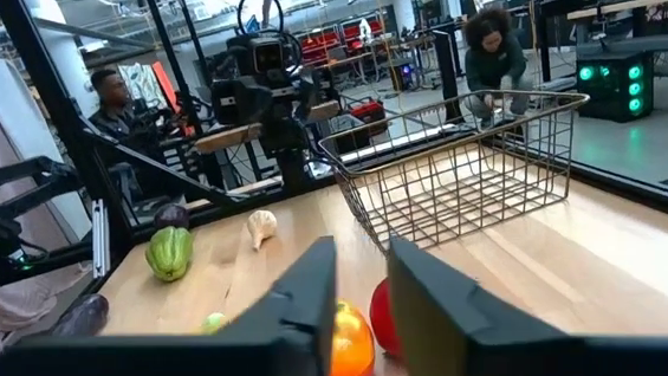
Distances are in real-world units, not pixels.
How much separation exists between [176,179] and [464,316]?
0.759 metres

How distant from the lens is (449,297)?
0.236 ft

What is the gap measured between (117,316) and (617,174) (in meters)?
0.653

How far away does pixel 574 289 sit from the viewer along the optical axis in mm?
335

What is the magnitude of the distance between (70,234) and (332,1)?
11.788 ft

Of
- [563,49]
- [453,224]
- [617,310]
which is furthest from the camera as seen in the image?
[563,49]

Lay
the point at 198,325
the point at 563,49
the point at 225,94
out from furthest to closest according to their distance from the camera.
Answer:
the point at 563,49, the point at 225,94, the point at 198,325

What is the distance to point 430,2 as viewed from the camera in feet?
15.088

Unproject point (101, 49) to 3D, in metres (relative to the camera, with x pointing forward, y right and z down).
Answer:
(3.952, -2.457, -1.465)

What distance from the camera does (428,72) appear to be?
4.778 m

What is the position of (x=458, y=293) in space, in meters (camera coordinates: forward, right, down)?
(0.072, 0.023, 0.020)

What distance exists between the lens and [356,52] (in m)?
4.552

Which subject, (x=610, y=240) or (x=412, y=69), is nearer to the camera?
(x=610, y=240)

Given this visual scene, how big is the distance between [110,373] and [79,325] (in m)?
0.530

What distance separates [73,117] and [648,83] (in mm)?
4050

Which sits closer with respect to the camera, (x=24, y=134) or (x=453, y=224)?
(x=453, y=224)

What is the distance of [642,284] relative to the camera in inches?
12.66

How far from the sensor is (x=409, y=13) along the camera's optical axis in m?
4.599

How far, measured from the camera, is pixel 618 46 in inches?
134.94

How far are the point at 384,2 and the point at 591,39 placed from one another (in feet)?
7.139

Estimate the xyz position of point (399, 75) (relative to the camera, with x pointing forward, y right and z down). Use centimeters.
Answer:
(467.7, 78.2, -136.7)

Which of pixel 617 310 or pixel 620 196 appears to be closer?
pixel 617 310

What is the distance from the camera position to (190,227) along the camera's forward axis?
75.1cm
